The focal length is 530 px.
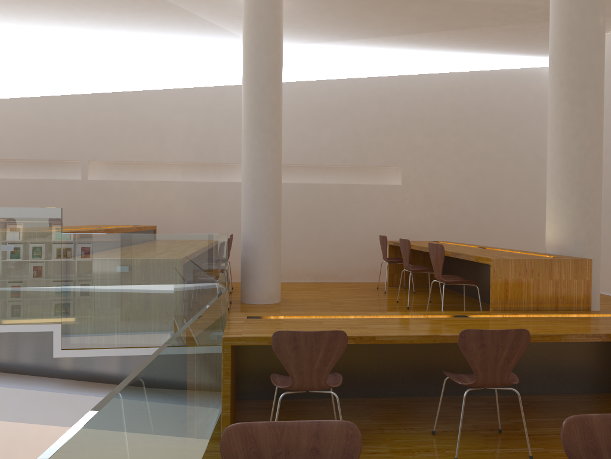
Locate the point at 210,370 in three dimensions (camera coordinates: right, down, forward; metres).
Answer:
(-0.54, 0.79, 2.98)

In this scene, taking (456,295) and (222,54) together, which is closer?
(456,295)

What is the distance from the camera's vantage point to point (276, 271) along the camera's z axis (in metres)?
5.54

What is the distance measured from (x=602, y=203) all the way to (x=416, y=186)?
7.68 ft

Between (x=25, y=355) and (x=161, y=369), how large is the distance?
230 cm

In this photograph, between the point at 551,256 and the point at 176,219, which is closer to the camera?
the point at 551,256

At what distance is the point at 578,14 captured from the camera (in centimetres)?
434

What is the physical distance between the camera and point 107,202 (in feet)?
23.5

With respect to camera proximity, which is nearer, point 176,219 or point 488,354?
point 488,354

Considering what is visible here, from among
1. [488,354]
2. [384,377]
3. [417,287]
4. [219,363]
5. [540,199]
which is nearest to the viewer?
[488,354]

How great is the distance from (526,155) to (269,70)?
423 centimetres

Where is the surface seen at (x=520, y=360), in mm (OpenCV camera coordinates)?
(1552, 948, 3828)

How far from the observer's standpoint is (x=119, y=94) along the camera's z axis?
7.14 m

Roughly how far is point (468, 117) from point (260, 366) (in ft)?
17.5

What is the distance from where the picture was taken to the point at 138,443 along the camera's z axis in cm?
166

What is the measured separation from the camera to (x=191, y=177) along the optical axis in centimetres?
746

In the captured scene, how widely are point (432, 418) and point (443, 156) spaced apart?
4.87 metres

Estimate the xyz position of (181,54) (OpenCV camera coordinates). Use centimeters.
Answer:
(-172, -241, 732)

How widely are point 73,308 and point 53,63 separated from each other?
16.3 feet

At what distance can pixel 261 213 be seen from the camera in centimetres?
544

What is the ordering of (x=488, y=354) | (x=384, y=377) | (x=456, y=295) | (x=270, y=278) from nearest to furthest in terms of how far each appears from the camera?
(x=488, y=354) < (x=384, y=377) < (x=270, y=278) < (x=456, y=295)

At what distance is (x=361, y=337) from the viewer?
2986 mm

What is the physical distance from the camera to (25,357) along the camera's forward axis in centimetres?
369
